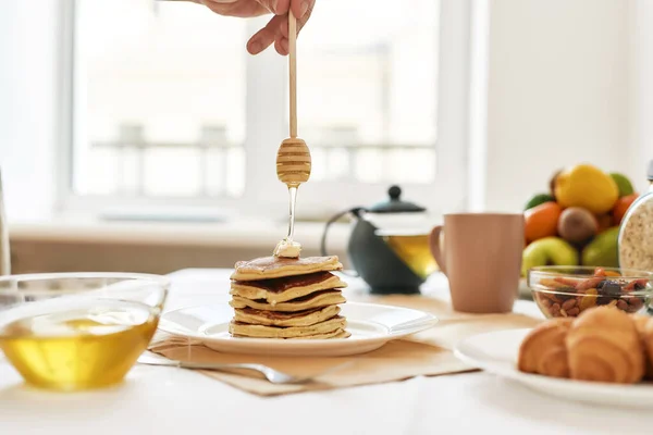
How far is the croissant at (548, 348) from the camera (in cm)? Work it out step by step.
Edge pixels: (556, 318), (556, 377)
Actual size ≈ 4.0 cm
Size in pixels = 377 - 318 = 59 px
Focal length ≈ 720 px
Depth = focal length × actual size / size in pixels = 720 × 4.0 / 59 = 48.8 cm
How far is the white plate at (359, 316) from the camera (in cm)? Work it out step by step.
Edge pixels: (158, 327), (431, 327)
Actual size ≈ 27.7 cm
Size in pixels = 431 - 158 = 273 px
Depth = focal length × actual size / size in pixels = 720 × 27.7 / 273 = 73.1 cm
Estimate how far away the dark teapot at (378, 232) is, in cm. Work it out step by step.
Edge pixels: (320, 239), (428, 239)
Actual size ≈ 17.9 cm
Size in pixels = 428 - 320 = 108 px
Depth = focal length × actual size / size in pixels = 720 × 17.9 / 108 = 119.3 cm
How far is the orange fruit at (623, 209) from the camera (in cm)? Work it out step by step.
Edge pixels: (635, 192), (614, 224)
Actual size ≈ 6.5 cm
Size in pixels = √((635 - 614)² + (224 - 192)²) = 38 px
Depth = focal length × actual size / size in pixels = 720 × 6.5 / 38 = 123.2 cm
